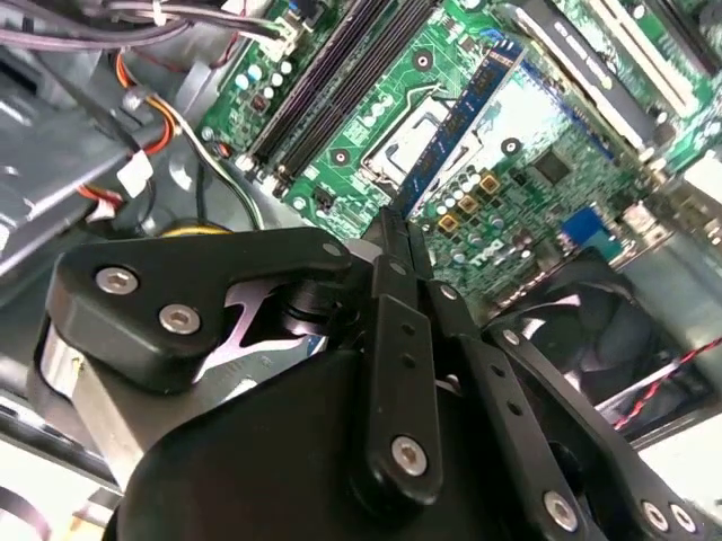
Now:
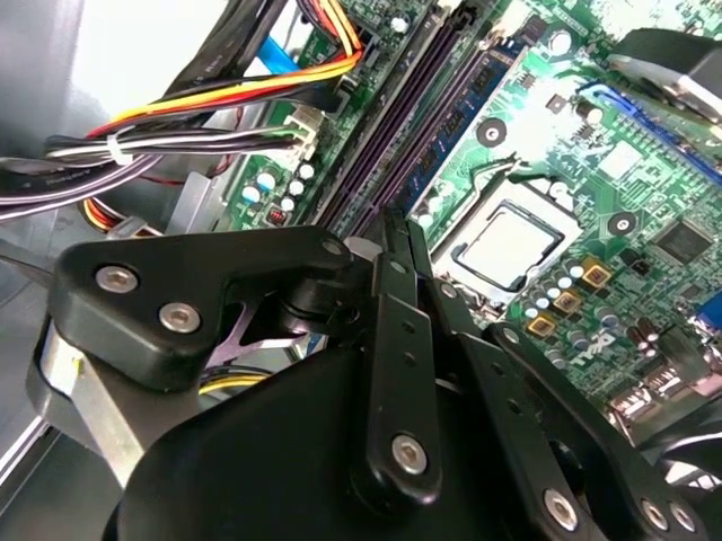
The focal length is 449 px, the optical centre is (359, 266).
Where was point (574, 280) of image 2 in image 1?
[474, 186]
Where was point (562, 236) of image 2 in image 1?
[467, 148]
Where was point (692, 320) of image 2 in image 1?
[558, 234]
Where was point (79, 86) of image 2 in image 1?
out of view
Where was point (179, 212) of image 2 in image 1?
[181, 95]
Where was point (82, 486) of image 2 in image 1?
hidden
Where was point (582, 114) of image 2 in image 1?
[485, 54]
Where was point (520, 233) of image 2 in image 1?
hidden
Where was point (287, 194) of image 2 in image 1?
[269, 85]
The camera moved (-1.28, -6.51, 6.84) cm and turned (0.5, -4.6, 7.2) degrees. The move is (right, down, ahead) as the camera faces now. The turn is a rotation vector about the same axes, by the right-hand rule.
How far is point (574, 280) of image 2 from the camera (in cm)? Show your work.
Same point in image 1: (474, 186)
Lens distortion: small
Corrected for the turn = (474, 186) rotated by (-0.5, 4.6, -7.2) degrees = (502, 172)
Parallax in y = 172 - 280 = -108 px
Pixels from centre = 172 - 266 = -94 px
Depth = (focal length * move down - pixels from centre * move ahead) / parallax = (449 * (-6.51) - (-94) * 6.84) / (-108) = (-2922.99 - (-642.96)) / (-108) = -2280.03 / (-108) = 21.1 cm
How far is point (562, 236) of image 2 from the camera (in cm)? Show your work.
Same point in image 1: (467, 148)
Lens distortion: small
Corrected for the turn = (467, 148) rotated by (-0.5, 4.6, -7.2) degrees = (490, 135)
Parallax in y = 135 - 236 = -101 px
Pixels from centre = 135 - 266 = -131 px
Depth = (focal length * move down - pixels from centre * move ahead) / parallax = (449 * (-6.51) - (-131) * 6.84) / (-101) = (-2922.99 - (-896.04)) / (-101) = -2026.95 / (-101) = 20.1 cm
